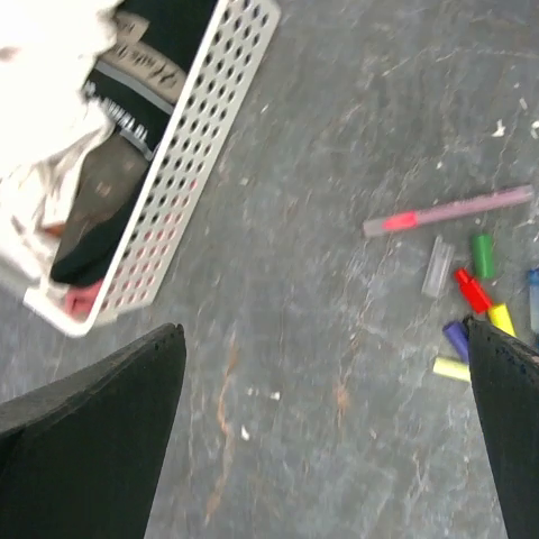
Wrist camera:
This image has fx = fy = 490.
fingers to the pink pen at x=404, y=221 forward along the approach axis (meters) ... 0.17
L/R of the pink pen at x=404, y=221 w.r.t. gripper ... right
